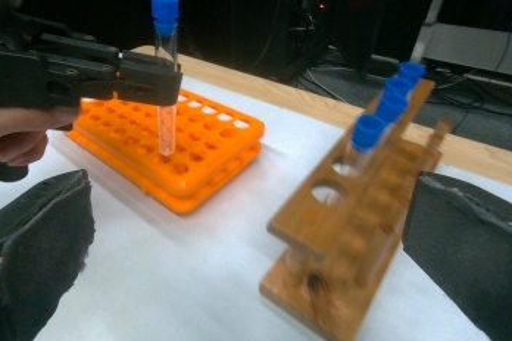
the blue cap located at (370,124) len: 2.3 cm
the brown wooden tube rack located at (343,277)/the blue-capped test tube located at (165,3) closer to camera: the blue-capped test tube
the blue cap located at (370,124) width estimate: 1.5 cm
